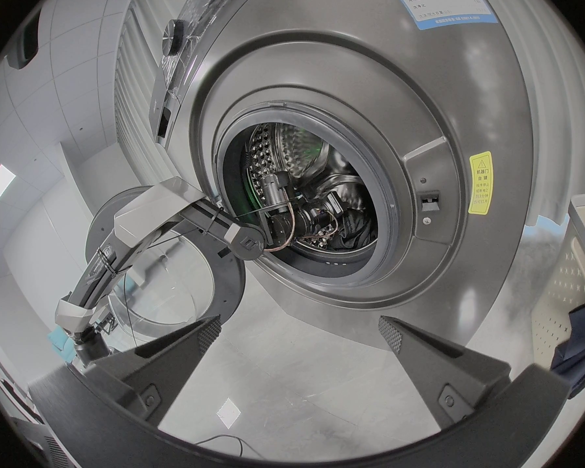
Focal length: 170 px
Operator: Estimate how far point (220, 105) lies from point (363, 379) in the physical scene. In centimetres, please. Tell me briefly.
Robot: 68.3 cm
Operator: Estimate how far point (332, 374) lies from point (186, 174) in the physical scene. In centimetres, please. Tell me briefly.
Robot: 69.3 cm
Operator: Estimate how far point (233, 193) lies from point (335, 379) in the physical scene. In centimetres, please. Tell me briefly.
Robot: 57.6 cm
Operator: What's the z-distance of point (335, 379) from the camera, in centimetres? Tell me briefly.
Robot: Around 39.6 cm.
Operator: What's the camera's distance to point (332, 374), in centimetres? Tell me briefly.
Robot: About 41.4 cm.
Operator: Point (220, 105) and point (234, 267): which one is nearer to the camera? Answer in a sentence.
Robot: I'd say point (220, 105).
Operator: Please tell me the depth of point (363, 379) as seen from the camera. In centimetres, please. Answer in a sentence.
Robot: Point (363, 379) sits about 36.3 cm away.
